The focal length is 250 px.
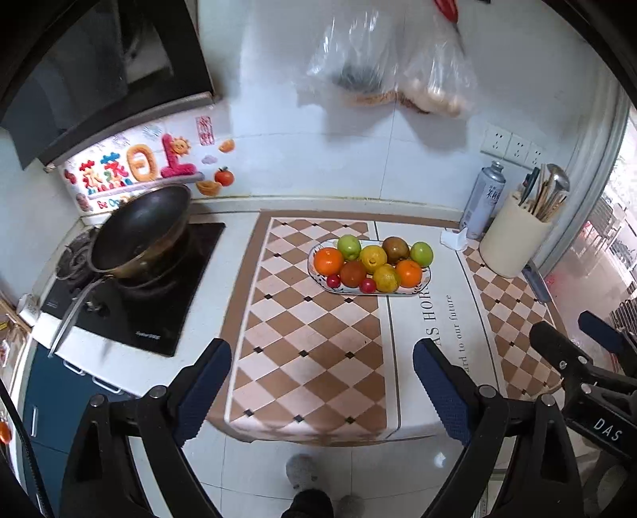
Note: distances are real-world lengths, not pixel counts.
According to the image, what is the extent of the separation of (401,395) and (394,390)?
1.5 cm

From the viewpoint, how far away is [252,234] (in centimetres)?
63.0

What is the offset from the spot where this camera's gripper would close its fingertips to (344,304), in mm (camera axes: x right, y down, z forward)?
(50, 34, 362)

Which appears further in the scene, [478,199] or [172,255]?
[478,199]

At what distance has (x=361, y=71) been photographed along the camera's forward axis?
321mm

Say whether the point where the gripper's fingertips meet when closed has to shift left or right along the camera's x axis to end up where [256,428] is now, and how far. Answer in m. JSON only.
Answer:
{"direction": "left", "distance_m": 0.107}

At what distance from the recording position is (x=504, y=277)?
0.54 meters

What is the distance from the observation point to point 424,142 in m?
0.52

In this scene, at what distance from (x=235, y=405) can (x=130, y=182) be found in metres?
0.77

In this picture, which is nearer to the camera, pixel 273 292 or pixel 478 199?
pixel 273 292

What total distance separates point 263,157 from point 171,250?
13.04 inches

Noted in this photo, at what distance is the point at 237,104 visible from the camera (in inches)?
18.09

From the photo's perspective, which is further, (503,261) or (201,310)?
(503,261)

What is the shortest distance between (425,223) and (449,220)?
0.333ft

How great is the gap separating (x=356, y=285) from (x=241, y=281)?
0.25 m

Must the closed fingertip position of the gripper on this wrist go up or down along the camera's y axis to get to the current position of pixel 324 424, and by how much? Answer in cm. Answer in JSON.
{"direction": "down", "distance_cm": 21.2}

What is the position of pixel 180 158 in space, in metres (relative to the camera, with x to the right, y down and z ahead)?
(-0.401, -0.323, 0.563)

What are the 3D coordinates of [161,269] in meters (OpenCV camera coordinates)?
(-0.350, -0.004, 0.455)

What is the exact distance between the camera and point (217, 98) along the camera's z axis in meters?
0.40

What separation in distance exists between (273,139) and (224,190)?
0.22 m

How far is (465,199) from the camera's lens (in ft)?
2.10

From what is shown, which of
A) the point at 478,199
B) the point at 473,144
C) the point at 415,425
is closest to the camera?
the point at 415,425

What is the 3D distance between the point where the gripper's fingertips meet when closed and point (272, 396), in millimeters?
306

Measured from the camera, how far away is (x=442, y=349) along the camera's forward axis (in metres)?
0.42

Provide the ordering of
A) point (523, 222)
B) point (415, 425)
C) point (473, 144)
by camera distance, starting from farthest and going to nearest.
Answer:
point (473, 144) → point (523, 222) → point (415, 425)

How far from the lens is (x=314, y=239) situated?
0.62 meters

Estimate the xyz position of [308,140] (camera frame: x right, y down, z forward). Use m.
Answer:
(-0.030, -0.323, 0.544)
